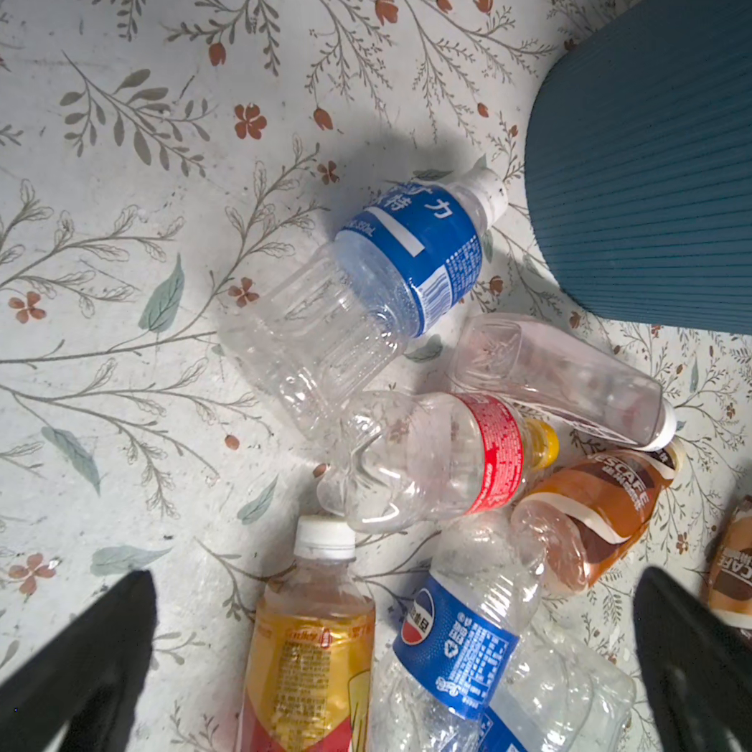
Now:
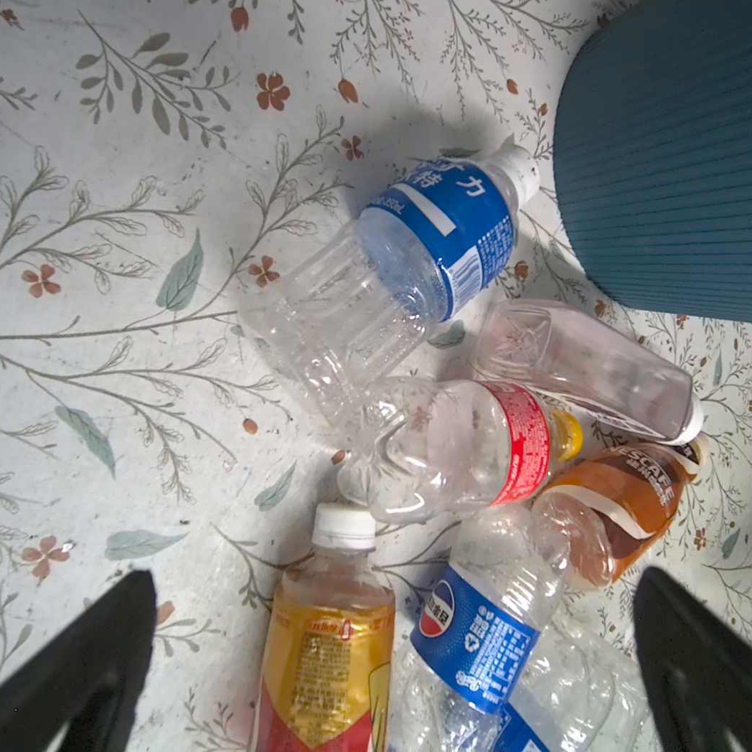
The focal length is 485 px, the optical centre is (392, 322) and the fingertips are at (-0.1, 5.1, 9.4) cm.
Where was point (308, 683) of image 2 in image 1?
[289, 691]
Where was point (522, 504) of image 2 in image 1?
[501, 512]
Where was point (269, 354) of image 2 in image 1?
[248, 372]
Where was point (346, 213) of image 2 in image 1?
[323, 235]
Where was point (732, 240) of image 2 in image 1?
[691, 253]
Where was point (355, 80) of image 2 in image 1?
[330, 108]
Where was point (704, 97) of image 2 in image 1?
[659, 118]
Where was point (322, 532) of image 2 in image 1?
[303, 543]
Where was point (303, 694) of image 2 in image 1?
[284, 703]
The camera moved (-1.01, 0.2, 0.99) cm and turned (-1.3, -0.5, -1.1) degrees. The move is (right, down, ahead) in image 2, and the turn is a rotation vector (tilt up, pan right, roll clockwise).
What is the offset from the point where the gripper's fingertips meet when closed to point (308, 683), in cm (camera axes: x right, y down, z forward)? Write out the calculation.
In image 1: (289, 691)
Lens distortion: small
With the camera's turn undone = (289, 691) rotated by (1.3, 0.5, 1.1) degrees = (288, 671)
Parallax in x = 288 - 308 = -20 px
Pixels from centre = 288 - 392 = -104 px
Depth = (focal length × move right - pixels from centre × move ahead) / parallax = (485 × (-1.01) - (-104) × 0.99) / (-20) = (-489.85 - (-102.96)) / (-20) = -386.89 / (-20) = 19.3 cm
Right of the camera ≈ -3.4 cm
Down from the camera ≈ 13.4 cm
Offset = (right, down, depth) - fingertips = (-3.4, 13.4, 19.3) - (-0.1, 5.1, 9.4) = (-3.3, 8.3, 9.9) cm
Between the fingers? no
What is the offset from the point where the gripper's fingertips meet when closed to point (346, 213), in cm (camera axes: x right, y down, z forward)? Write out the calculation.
In image 1: (323, 235)
Lens distortion: small
With the camera's turn undone = (323, 235) rotated by (1.3, 0.5, 1.1) degrees = (329, 222)
Parallax in x = 329 - 346 = -17 px
Pixels from centre = 329 - 392 = -63 px
Depth = (focal length × move right - pixels from centre × move ahead) / parallax = (485 × (-1.01) - (-63) × 0.99) / (-17) = (-489.85 - (-62.37)) / (-17) = -427.48 / (-17) = 25.1 cm
Right of the camera ≈ -2.4 cm
Down from the camera ≈ -5.3 cm
Offset = (right, down, depth) - fingertips = (-2.4, -5.3, 25.1) - (-0.1, 5.1, 9.4) = (-2.3, -10.4, 15.7) cm
Between the fingers? no
